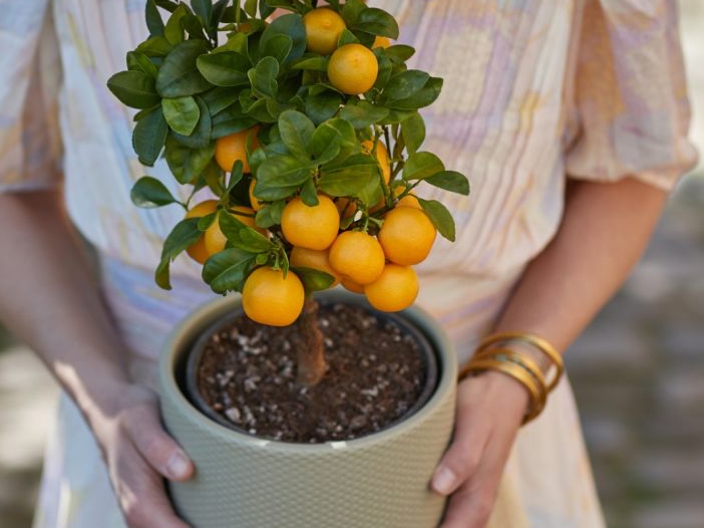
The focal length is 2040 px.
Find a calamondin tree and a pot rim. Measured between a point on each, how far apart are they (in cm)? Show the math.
Calamondin tree: at (289, 149), depth ≈ 112.6 cm
Pot rim: at (302, 448), depth ≈ 121.5 cm
Offset in the image plane ≈ 17.9 cm
Depth offset = 121.5 - 112.6 = 8.9 cm
Distance = sqrt(offset in the image plane^2 + depth offset^2) = sqrt(17.9^2 + 8.9^2) = 20.0 cm
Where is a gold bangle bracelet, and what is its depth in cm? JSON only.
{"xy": [513, 374], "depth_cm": 138.9}
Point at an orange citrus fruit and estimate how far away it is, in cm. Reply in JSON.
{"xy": [273, 297], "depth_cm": 115.9}
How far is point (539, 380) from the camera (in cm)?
140.0
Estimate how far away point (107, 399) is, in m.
1.394
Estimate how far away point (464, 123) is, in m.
1.428
